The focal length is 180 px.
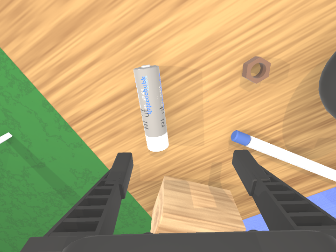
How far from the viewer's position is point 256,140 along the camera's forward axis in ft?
0.493

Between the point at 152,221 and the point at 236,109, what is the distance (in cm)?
13.5

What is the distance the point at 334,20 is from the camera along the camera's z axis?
0.120 meters

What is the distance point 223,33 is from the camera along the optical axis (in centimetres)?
12.4

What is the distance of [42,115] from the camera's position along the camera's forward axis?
3.713ft

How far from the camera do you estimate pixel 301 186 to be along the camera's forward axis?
0.593 ft

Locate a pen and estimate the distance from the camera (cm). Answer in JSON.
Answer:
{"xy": [283, 155], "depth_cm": 15.4}

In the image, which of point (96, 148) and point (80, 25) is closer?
point (80, 25)

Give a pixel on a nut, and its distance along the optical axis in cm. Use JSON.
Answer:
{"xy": [262, 72], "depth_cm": 13.0}

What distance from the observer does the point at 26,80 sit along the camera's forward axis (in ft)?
3.421

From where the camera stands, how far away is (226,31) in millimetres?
123

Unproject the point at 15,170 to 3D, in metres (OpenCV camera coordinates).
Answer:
(-1.134, 0.328, 1.318)

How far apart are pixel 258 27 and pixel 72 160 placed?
141.5 cm

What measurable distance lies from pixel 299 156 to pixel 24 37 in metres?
0.240

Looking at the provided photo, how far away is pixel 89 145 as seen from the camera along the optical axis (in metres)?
0.163

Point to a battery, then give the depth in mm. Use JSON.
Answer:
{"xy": [151, 106], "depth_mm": 128}

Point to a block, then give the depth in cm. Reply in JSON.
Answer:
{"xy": [194, 209], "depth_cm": 14.8}

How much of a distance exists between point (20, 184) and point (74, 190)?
1.355 feet

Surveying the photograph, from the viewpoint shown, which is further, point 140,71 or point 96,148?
point 96,148

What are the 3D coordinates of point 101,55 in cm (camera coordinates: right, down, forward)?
(-4.9, -5.2, 13.1)

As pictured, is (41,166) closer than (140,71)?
No
